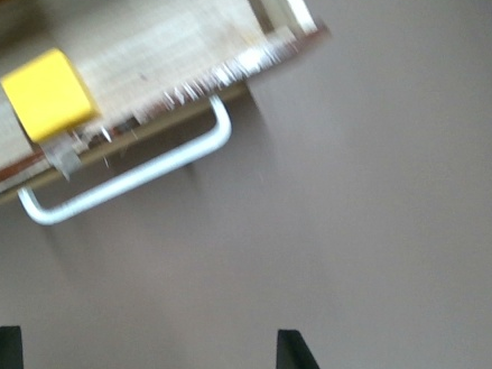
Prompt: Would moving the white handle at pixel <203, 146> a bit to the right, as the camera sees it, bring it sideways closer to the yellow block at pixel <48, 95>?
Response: No.

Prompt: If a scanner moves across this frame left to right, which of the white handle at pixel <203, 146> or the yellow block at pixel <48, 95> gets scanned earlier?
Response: The yellow block.

